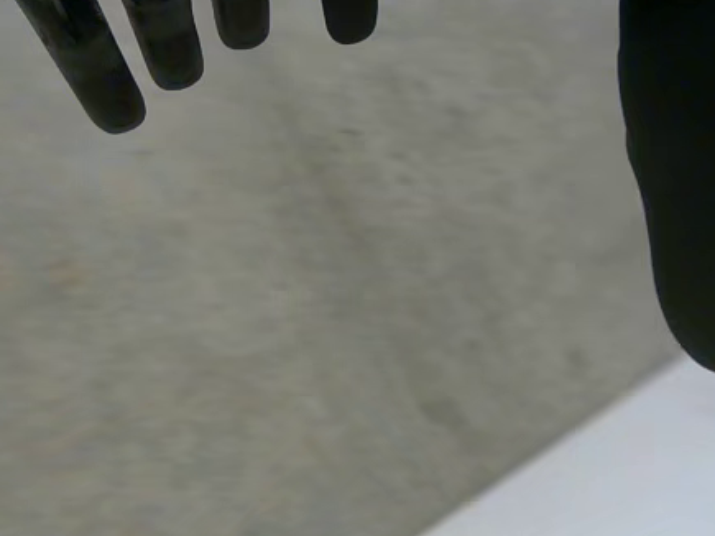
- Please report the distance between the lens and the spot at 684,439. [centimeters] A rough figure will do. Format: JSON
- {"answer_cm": 62}
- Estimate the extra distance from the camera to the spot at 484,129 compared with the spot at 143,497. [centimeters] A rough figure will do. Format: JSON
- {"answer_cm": 13}
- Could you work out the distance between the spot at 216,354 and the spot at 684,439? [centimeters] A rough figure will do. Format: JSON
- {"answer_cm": 47}
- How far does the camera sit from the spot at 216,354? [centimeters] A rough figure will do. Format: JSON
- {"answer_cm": 65}
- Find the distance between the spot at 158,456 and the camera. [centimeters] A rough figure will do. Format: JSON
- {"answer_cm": 63}
